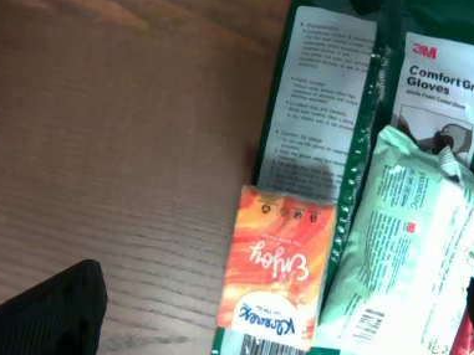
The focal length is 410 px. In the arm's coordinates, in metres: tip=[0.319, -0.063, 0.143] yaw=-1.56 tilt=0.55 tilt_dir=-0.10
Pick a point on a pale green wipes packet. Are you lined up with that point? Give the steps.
Pale green wipes packet: pixel (428, 209)
Where the gripper would land: (266, 228)
Gap right in the picture ~ 0.084 m
Gap up in the picture ~ 0.010 m
Picture right, in the arm's axes = (cos(yaw), sin(yaw)) = (cos(-1.56), sin(-1.56)) = (0.011, -1.000)
Picture up, in the arm's axes = (-sin(yaw), cos(yaw)) = (1.000, 0.011)
Move = gap right * picture right + gap up * picture up = 0.084 * (0.011, -1.000) + 0.010 * (1.000, 0.011) = (0.011, -0.084) m
Goal = tip + move = (0.319, -0.063) + (0.011, -0.084) = (0.330, -0.147) m
Distance to move = sqrt(0.011**2 + (-0.084)**2) = 0.085 m
Lined up (within 0.02 m)? 0.085 >= 0.02, so no
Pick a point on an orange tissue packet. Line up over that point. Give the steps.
Orange tissue packet: pixel (285, 222)
Where the gripper would land: (266, 228)
Gap right in the picture ~ 0.009 m
Gap up in the picture ~ 0.003 m
Picture right, in the arm's axes = (cos(yaw), sin(yaw)) = (cos(-1.56), sin(-1.56)) = (0.011, -1.000)
Picture up, in the arm's axes = (-sin(yaw), cos(yaw)) = (1.000, 0.011)
Move = gap right * picture right + gap up * picture up = 0.009 * (0.011, -1.000) + 0.003 * (1.000, 0.011) = (0.003, -0.009) m
Goal = tip + move = (0.319, -0.063) + (0.003, -0.009) = (0.322, -0.072) m
Distance to move = sqrt(0.003**2 + (-0.009)**2) = 0.009 m
Lined up before the move (within 0.02 m)? 0.009 < 0.02, so yes
